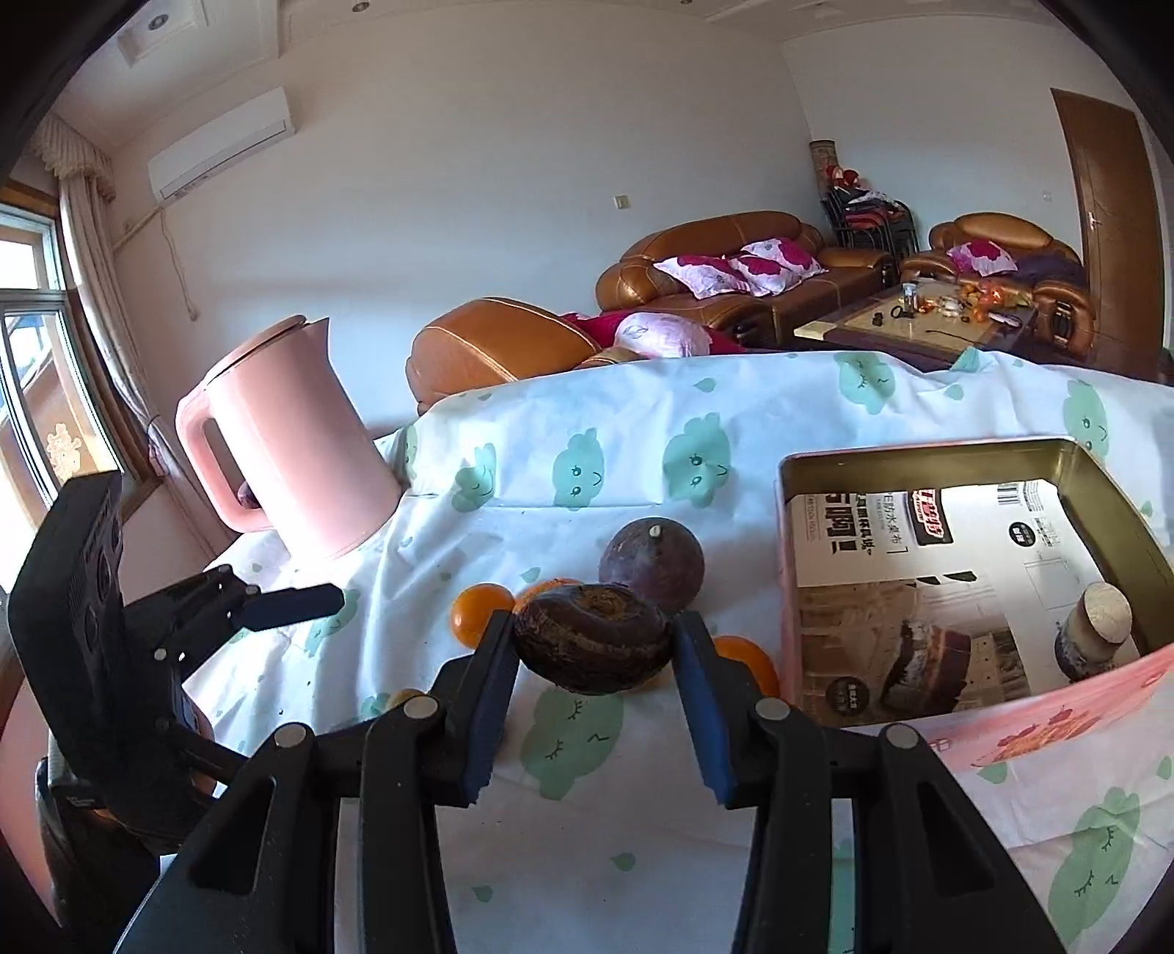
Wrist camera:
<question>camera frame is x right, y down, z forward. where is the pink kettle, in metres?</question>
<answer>(-0.242, -0.015, 0.355)</answer>
